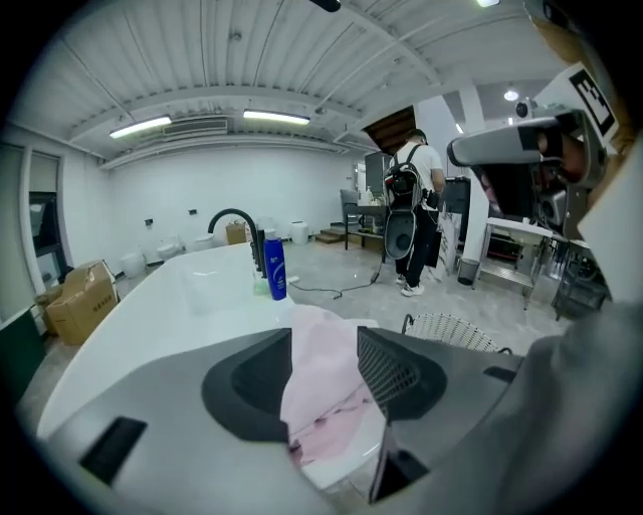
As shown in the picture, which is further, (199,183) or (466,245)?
(199,183)

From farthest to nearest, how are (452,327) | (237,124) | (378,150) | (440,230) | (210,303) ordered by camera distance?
(378,150)
(237,124)
(440,230)
(210,303)
(452,327)

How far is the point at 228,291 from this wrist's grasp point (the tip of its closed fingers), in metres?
1.374

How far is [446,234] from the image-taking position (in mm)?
1374

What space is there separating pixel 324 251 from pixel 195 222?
296.5cm

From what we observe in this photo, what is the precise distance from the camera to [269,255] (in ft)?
1.273

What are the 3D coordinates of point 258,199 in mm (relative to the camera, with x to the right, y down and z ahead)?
(-1588, -1356, 3363)

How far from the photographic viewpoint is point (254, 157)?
119.46 inches

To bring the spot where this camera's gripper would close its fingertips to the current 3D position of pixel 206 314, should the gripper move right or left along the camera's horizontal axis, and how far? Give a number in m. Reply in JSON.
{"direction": "left", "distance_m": 0.946}

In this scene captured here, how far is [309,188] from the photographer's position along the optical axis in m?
3.918

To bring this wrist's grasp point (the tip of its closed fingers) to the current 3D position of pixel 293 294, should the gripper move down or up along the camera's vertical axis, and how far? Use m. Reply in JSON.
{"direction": "down", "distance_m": 0.342}

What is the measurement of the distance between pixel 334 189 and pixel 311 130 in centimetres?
173.4

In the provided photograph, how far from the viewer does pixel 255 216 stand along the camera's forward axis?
11.239 feet

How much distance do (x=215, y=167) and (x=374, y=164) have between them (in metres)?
3.462

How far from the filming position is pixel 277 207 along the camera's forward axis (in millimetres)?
3637

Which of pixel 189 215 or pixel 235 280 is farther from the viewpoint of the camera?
pixel 189 215

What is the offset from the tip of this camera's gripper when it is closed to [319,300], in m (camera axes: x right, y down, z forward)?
(-0.054, 0.366, 1.296)

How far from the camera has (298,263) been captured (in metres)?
2.428

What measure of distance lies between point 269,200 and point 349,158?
2819mm

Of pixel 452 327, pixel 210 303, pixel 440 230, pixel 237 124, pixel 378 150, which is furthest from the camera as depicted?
pixel 378 150

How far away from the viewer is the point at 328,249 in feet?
10.104

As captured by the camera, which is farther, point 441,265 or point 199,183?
point 199,183

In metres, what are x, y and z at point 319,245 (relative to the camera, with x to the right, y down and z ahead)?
(-0.109, -0.229, 3.406)

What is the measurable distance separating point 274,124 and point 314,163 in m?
1.459

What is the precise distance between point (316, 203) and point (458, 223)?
3.422 m

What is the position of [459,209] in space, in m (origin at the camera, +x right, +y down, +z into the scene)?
(1.934, -0.666, 1.711)

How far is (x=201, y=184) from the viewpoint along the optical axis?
103.32 inches
